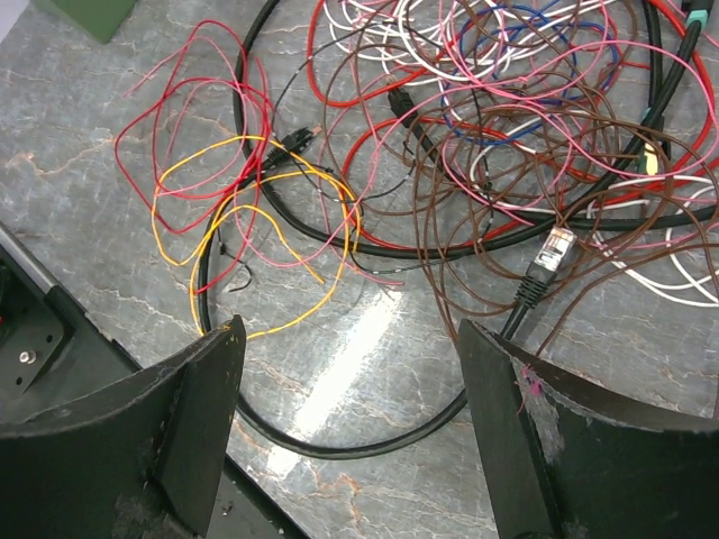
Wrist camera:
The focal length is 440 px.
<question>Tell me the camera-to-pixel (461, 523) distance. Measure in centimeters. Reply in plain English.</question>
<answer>Pixel (461, 523) has a depth from the camera of 23.3 centimetres.</answer>
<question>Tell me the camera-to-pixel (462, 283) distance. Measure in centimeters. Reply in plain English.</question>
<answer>Pixel (462, 283) has a depth from the camera of 25.4 centimetres.</answer>
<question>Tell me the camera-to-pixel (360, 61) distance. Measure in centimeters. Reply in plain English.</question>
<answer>Pixel (360, 61) has a depth from the camera of 32.0 centimetres.</answer>
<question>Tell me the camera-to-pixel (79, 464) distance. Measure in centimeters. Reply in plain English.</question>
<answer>Pixel (79, 464) has a depth from the camera of 6.0 centimetres.</answer>
